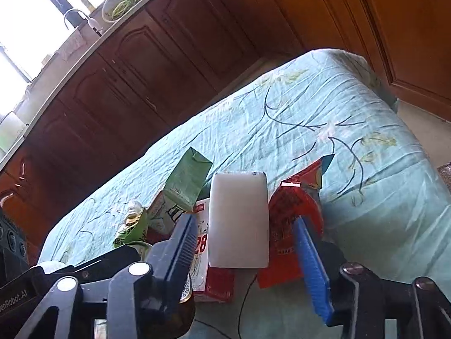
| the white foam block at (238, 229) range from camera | 116 mm |
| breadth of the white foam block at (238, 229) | 28 mm |
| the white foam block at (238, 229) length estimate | 47 mm |
